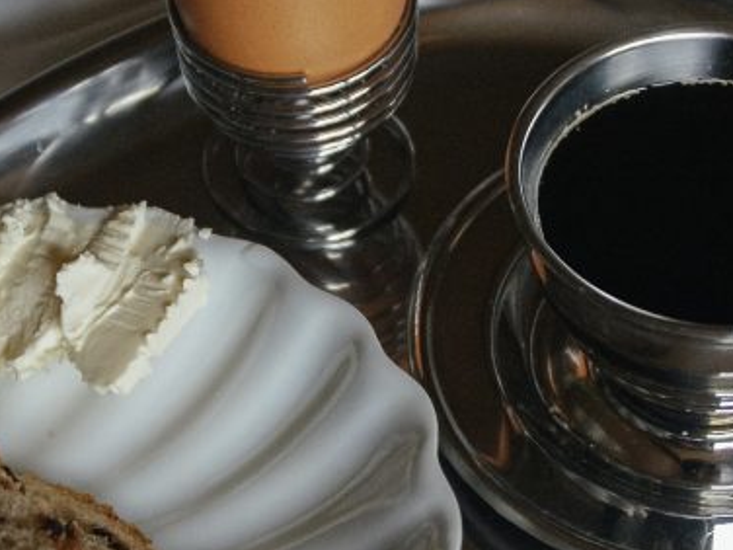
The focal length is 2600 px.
* **depth at the silver egg cup at (x=307, y=141):** 505 mm
* **depth at the black coffee at (x=718, y=205):** 454 mm
